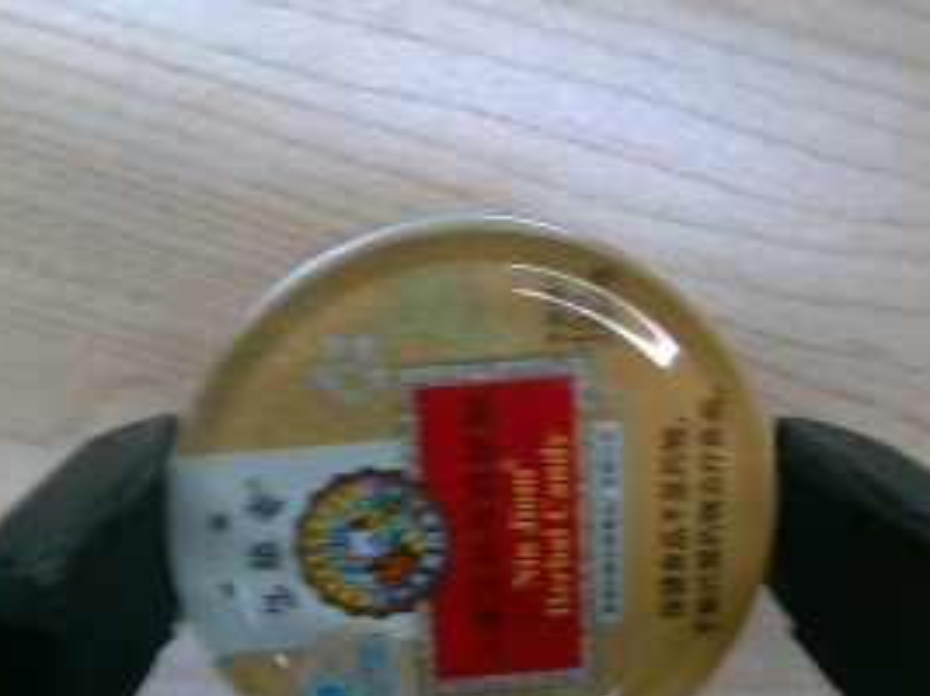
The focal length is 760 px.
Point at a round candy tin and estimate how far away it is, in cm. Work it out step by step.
Location: (471, 506)
Opposite edges: (214, 378), (734, 638)
Apparent size = √((734 - 214)² + (638 - 378)²) = 581 px
True size ≈ 6.0 cm
Distance = focal length · true size / apparent size = 760 · 6.0 / 581 = 7.8 cm
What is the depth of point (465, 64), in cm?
9.6
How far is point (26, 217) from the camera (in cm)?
9.9
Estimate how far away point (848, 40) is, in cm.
9.7
